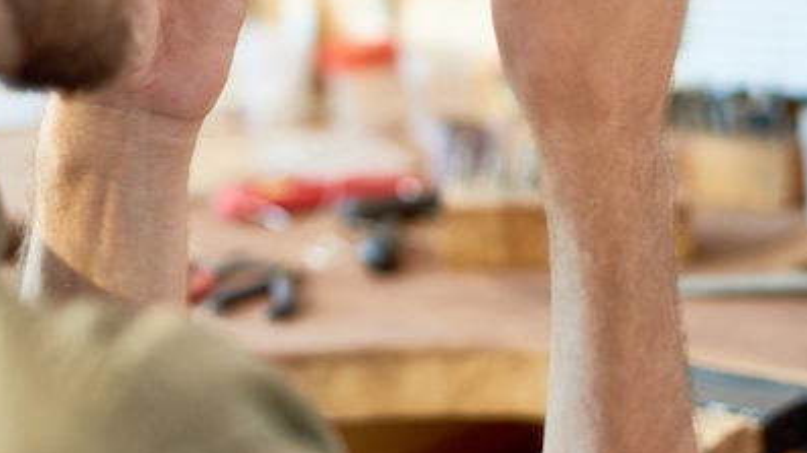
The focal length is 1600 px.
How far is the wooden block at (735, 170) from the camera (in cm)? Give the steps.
Opposite edges: (675, 167), (802, 175)
Physical size parallel to the image plane: about 14.9 cm
Size in pixels = sqrt((802 - 675)^2 + (175 - 167)^2) = 127 px
Depth = focal length * physical size / size in pixels = 1600 * 14.9 / 127 = 187.7 cm
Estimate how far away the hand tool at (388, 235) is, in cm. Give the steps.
Opposite edges: (340, 208), (438, 207)
Physical size parallel to the image plane: about 11.0 cm
Size in pixels = sqrt((438 - 340)^2 + (208 - 207)^2) = 98 px
Depth = focal length * physical size / size in pixels = 1600 * 11.0 / 98 = 179.6 cm
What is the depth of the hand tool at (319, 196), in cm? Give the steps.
Opposite edges: (216, 209), (418, 176)
Physical size parallel to the image plane: about 24.2 cm
Size in pixels = sqrt((418 - 216)^2 + (209 - 176)^2) = 205 px
Depth = focal length * physical size / size in pixels = 1600 * 24.2 / 205 = 188.9 cm
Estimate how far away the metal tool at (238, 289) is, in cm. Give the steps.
Opposite edges: (193, 284), (299, 295)
Physical size parallel to the image plane: about 10.2 cm
Size in pixels = sqrt((299 - 193)^2 + (295 - 284)^2) = 107 px
Depth = focal length * physical size / size in pixels = 1600 * 10.2 / 107 = 152.5 cm
